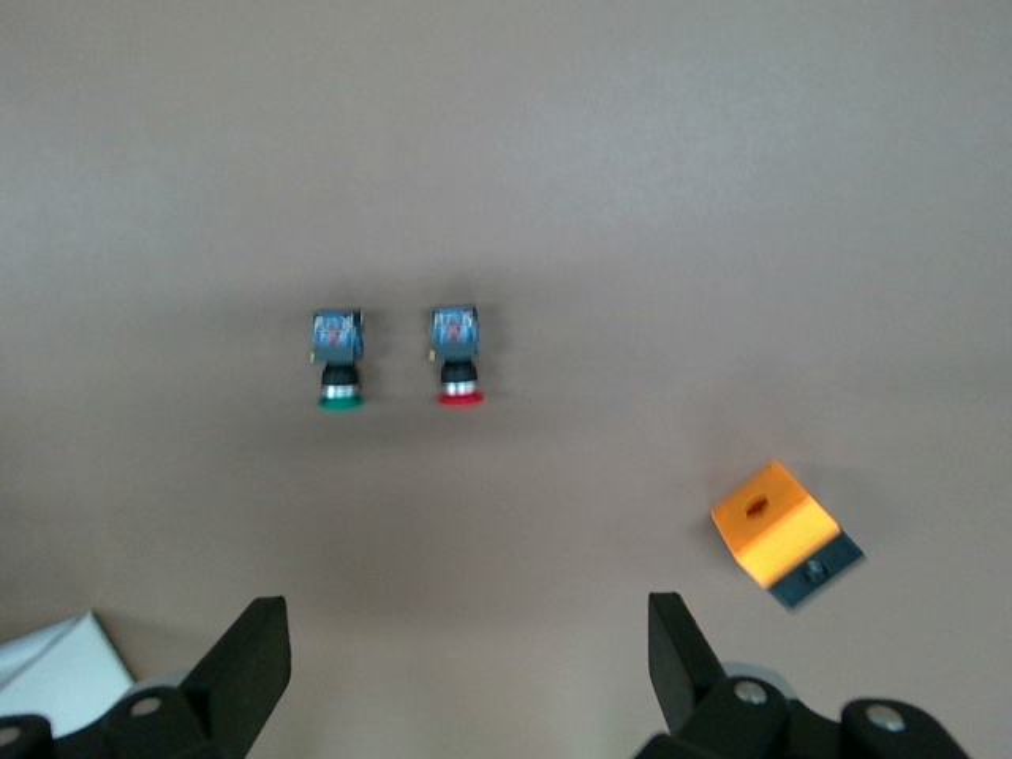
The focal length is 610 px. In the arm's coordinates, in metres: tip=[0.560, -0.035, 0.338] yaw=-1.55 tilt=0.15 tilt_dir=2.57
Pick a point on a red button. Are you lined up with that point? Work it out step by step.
Red button: at (456, 364)
Going straight down, the gripper lands at: (527, 354)
Gap right in the image ~ -0.056 m
Gap up in the image ~ -0.005 m
Image right, in the arm's axes = (cos(yaw), sin(yaw)) = (cos(-1.55), sin(-1.55)) = (0.021, -1.000)
Image up, in the arm's axes = (-sin(yaw), cos(yaw)) = (1.000, 0.021)
Move = gap right * image right + gap up * image up = -0.056 * (0.021, -1.000) + (-0.005) * (1.000, 0.021) = (-0.006, 0.056) m
New position = tip + move = (0.560, -0.035) + (-0.006, 0.056) = (0.554, 0.021) m
Length of the move = sqrt((-0.006)**2 + 0.056**2) = 0.056 m
Lined up (within 0.02 m)? 0.056 >= 0.02, so no
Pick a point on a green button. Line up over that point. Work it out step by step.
Green button: at (336, 369)
Going straight down, the gripper lands at: (527, 354)
Gap right in the image ~ -0.152 m
Gap up in the image ~ -0.009 m
Image right, in the arm's axes = (cos(yaw), sin(yaw)) = (cos(-1.55), sin(-1.55)) = (0.021, -1.000)
Image up, in the arm's axes = (-sin(yaw), cos(yaw)) = (1.000, 0.021)
Move = gap right * image right + gap up * image up = -0.152 * (0.021, -1.000) + (-0.009) * (1.000, 0.021) = (-0.012, 0.152) m
New position = tip + move = (0.560, -0.035) + (-0.012, 0.152) = (0.548, 0.117) m
Length of the move = sqrt((-0.012)**2 + 0.152**2) = 0.152 m
Lined up to begin with (within 0.02 m)? 0.152 >= 0.02, so no
